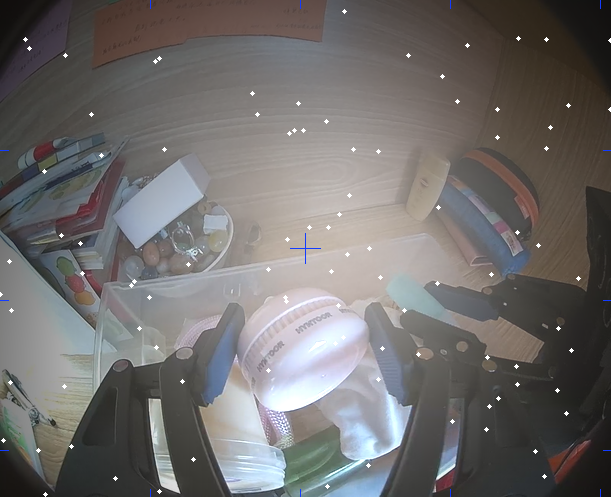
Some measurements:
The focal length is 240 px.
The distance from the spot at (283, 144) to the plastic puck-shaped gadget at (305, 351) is 0.204 m.
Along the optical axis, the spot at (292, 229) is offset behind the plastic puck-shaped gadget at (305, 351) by 0.205 m.
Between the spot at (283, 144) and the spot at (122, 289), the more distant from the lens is the spot at (283, 144).
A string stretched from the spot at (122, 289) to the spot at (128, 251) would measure 0.048 m.
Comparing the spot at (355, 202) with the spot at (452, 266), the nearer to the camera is the spot at (452, 266).
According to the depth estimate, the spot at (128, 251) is 0.150 m from the camera.
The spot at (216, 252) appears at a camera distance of 0.178 m.
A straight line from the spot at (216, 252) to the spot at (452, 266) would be 0.189 m long.
